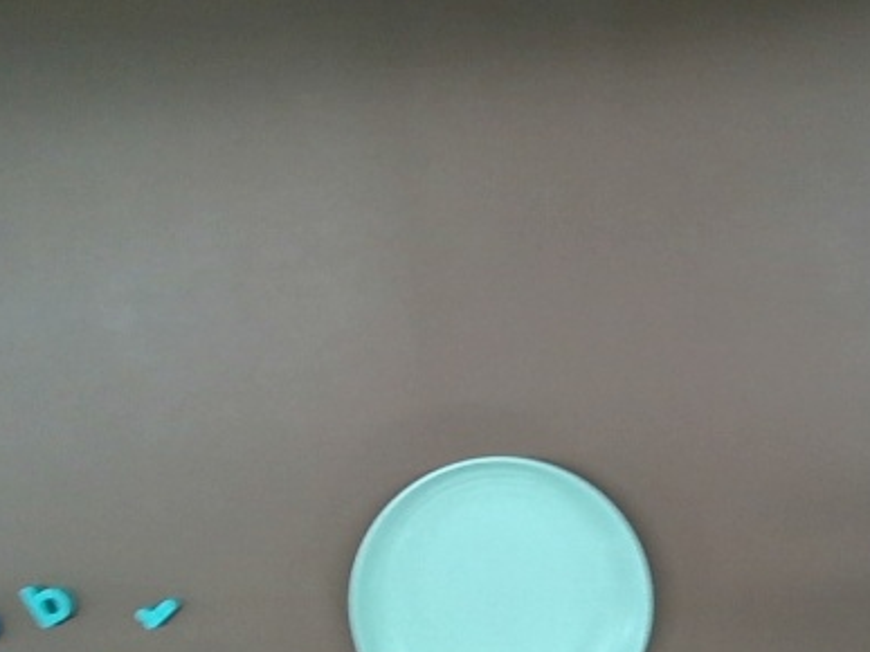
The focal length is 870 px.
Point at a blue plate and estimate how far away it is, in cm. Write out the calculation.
Position in the image: (500, 590)
Opposite edges: (349, 602), (650, 602)
Span in the image = 650 − 349 = 301 px
Physical span ≈ 19.9 cm
Depth = focal length × physical span ÷ span in the image = 870 × 19.9 ÷ 301 = 57.5 cm
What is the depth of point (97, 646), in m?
0.604
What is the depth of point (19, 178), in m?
0.573
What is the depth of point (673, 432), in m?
0.587
